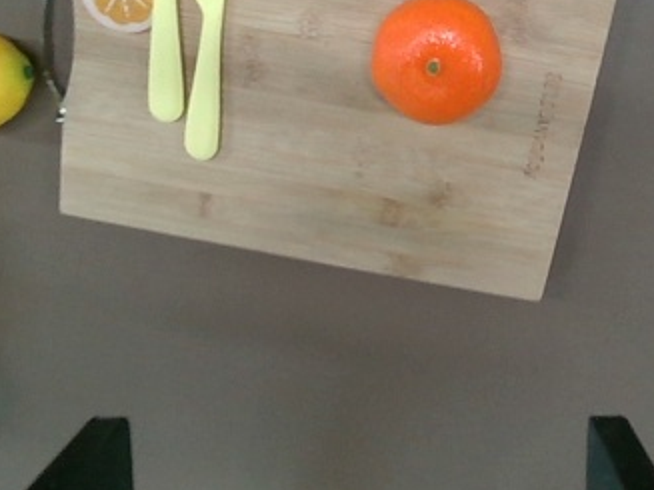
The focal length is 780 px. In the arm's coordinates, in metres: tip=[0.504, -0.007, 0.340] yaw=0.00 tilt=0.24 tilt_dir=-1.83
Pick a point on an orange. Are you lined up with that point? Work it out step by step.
Orange: pixel (437, 59)
Going straight down, the gripper lands at: (421, 94)
Offset right in the image ≈ 0.009 m
Offset up in the image ≈ 0.020 m
Image right, in the arm's axes = (cos(yaw), sin(yaw)) = (cos(0.00), sin(0.00)) = (1.000, 0.000)
Image up, in the arm's axes = (-sin(yaw), cos(yaw)) = (0.000, 1.000)
Move = offset right × image right + offset up × image up = 0.009 × (1.000, 0.000) + 0.020 × (0.000, 1.000) = (0.009, 0.020) m
New position = tip + move = (0.504, -0.007) + (0.009, 0.020) = (0.513, 0.013) m
Length of the move = √(0.009² + 0.020²) = 0.022 m
Lined up (within 0.02 m)? 0.022 ≥ 0.02, so no
